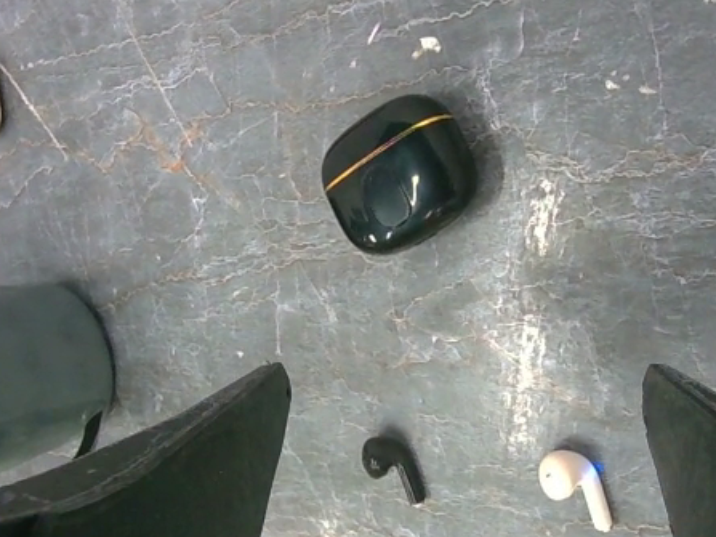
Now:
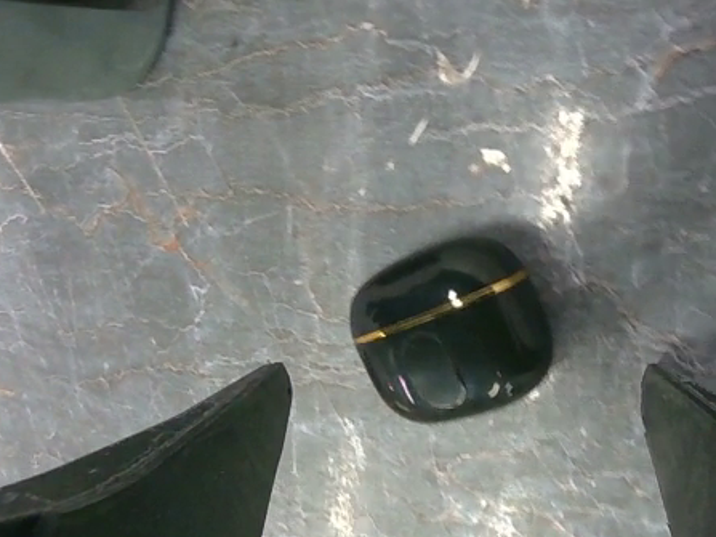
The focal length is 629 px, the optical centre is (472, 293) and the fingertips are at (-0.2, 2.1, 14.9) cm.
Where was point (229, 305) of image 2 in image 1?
[225, 208]
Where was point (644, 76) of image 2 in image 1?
out of view
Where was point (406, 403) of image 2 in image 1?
[367, 238]
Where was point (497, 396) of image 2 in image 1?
[435, 218]
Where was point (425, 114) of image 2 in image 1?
[378, 19]
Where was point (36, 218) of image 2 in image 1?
[59, 167]
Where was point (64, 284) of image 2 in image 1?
[81, 222]
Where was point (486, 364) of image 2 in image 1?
[424, 184]
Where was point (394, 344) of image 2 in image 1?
[355, 181]
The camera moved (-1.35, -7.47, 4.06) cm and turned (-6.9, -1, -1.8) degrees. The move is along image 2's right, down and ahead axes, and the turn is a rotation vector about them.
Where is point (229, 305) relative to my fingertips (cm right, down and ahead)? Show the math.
Match in image 1: (225, 208)
Lens distortion: small
With the camera's turn undone = (225, 208) rotated by (6.9, 1, 1.8) degrees = (236, 122)
Disparity in y = 122 - 305 = -183 px
Pixels from centre = 122 - 293 = -171 px
Depth = (focal length * move down - pixels from centre * move ahead) / disparity = (629 * (-7.47) - (-171) * 4.06) / (-183) = (-4698.63 - (-694.26)) / (-183) = -4004.37 / (-183) = 21.9 cm
Right of the camera = (x - centre x) * depth / focal length = (229 - 472) * 21.9 / 629 = -8.5 cm
Down from the camera = (y - centre y) * depth / focal length = (305 - 293) * 21.9 / 629 = 0.4 cm
Offset = (right, down, depth) - fingertips = (-8.5, 0.4, 21.9) - (-0.2, 2.1, 14.9) = (-8.3, -1.7, 7.0) cm
Between the fingers? no
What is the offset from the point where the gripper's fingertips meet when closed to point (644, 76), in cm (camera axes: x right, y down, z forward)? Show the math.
Match in image 1: out of view, so can't triangulate
Estimated depth: about 13.6 cm
Right of the camera = (x - centre x) * depth / focal length = (644 - 472) * 13.6 / 629 = 3.7 cm
Down from the camera = (y - centre y) * depth / focal length = (76 - 293) * 13.6 / 629 = -4.7 cm
Offset = (right, down, depth) - fingertips = (3.7, -4.7, 13.6) - (-0.2, 2.1, 14.9) = (3.9, -6.8, -1.3) cm
Between the fingers? no
